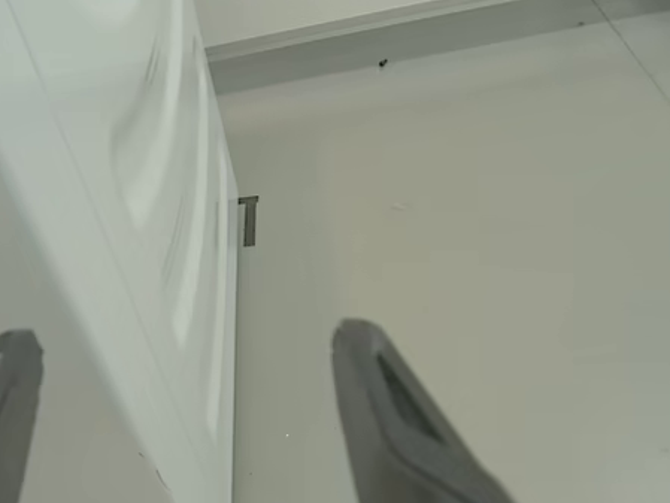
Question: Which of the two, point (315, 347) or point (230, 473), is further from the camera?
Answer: point (315, 347)

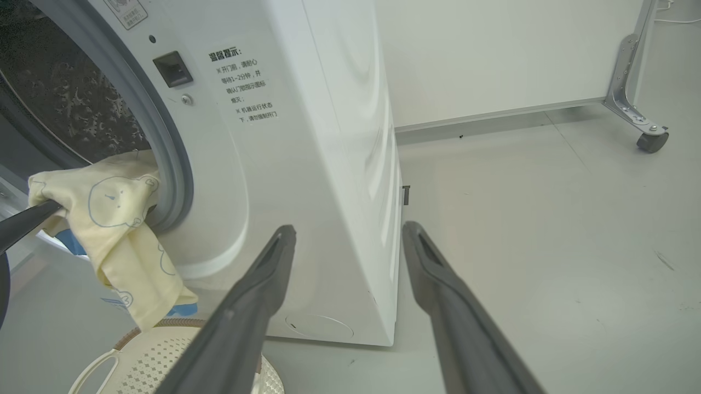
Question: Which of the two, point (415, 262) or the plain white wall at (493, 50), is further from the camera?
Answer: the plain white wall at (493, 50)

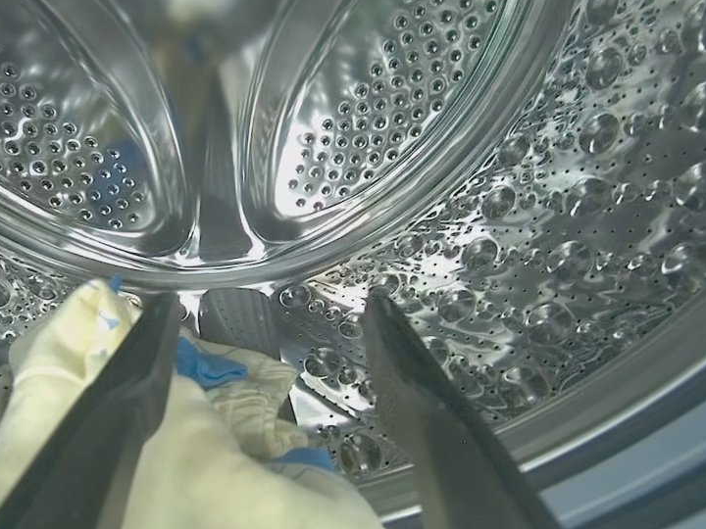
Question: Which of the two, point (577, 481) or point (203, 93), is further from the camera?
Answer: point (203, 93)

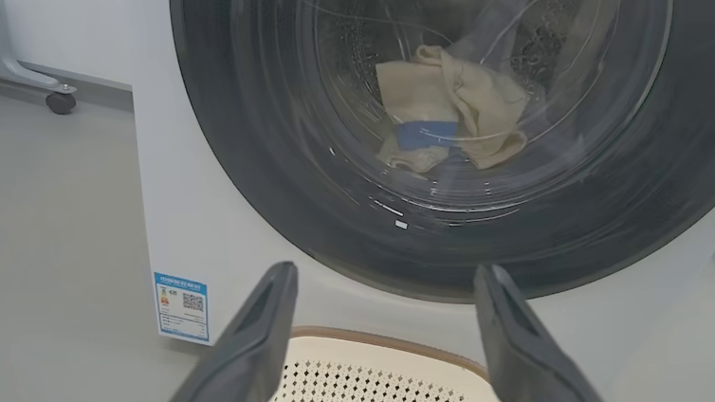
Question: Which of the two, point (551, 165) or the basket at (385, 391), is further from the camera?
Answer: the basket at (385, 391)

